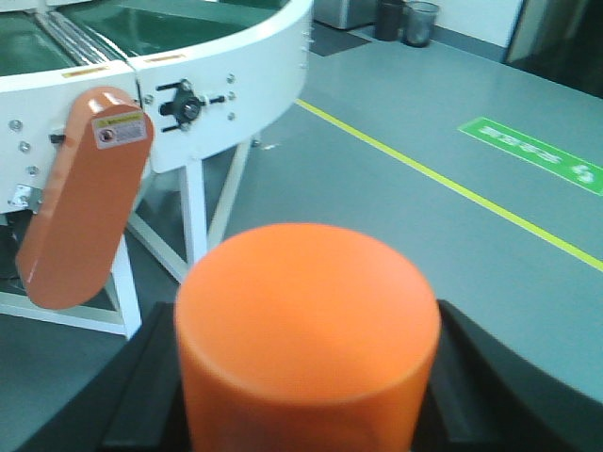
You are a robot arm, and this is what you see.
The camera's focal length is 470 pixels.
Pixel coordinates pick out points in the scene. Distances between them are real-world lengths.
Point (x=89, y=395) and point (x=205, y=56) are 92.4 cm apart.
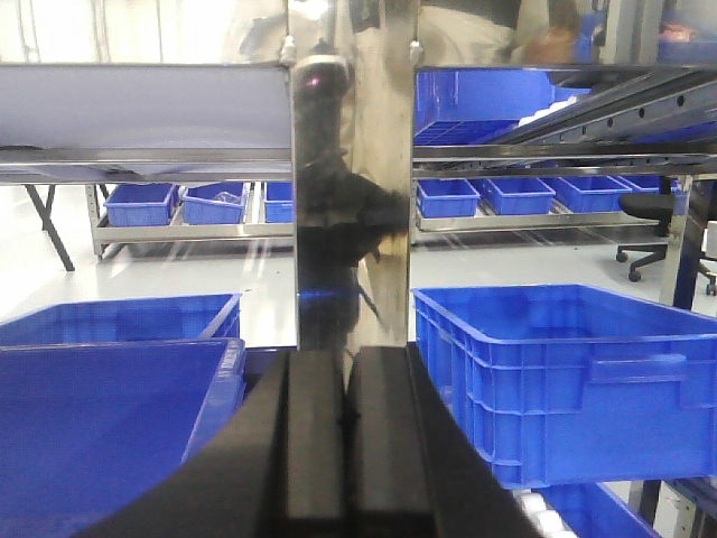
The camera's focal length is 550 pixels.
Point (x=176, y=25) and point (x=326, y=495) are 19.6 cm apart.
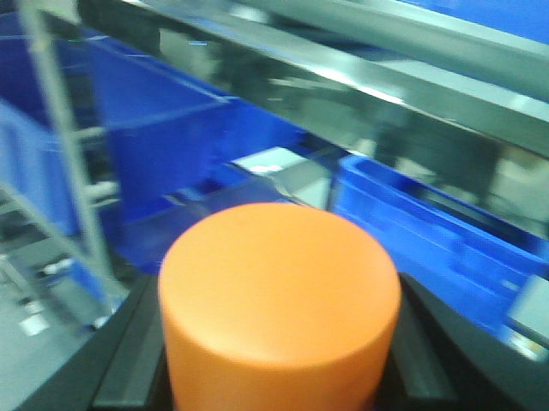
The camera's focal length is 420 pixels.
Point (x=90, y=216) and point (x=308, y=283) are 53.2 cm apart.
